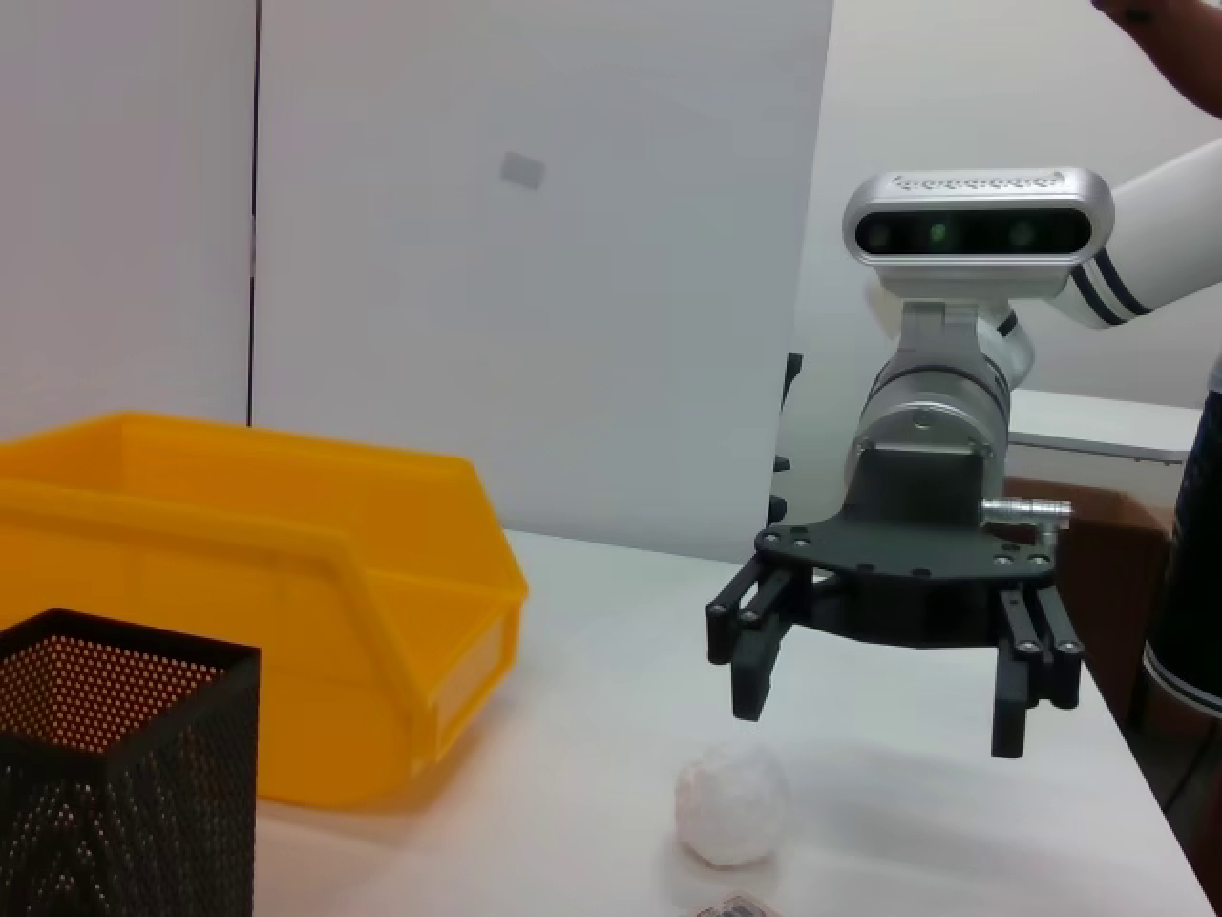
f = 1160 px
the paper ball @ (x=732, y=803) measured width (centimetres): 4.4
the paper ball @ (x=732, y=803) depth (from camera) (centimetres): 46.9
